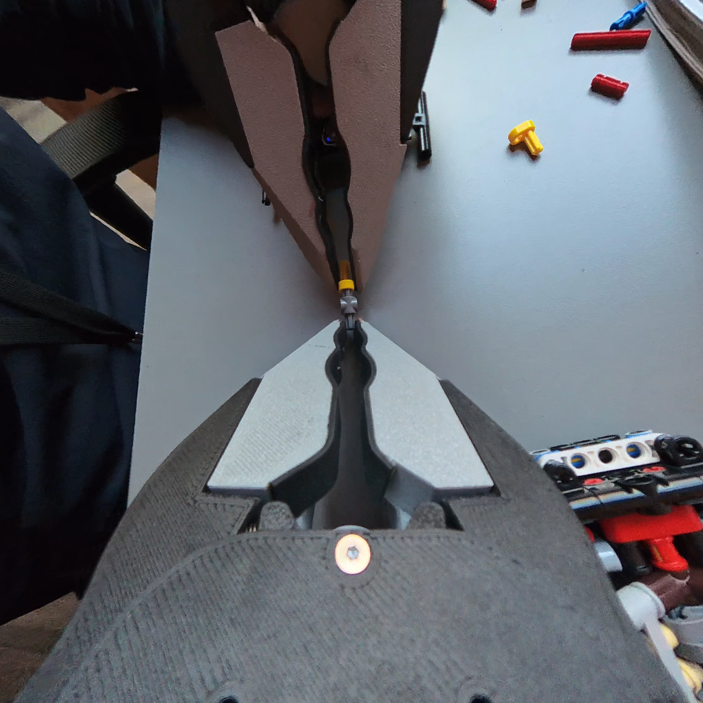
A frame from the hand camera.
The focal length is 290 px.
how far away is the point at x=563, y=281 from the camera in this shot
~12.8 cm
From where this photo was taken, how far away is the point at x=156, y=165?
~80.7 cm
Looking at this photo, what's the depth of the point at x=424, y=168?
~16.3 cm
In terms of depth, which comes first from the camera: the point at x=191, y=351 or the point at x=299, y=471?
The point at x=299, y=471
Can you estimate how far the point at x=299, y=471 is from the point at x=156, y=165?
~105.3 cm
